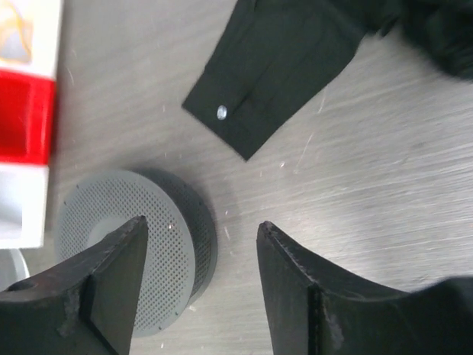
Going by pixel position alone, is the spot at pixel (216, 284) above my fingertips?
no
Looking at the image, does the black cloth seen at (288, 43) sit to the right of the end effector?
yes
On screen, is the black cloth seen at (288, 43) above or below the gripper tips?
above
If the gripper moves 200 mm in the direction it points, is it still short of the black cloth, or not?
yes
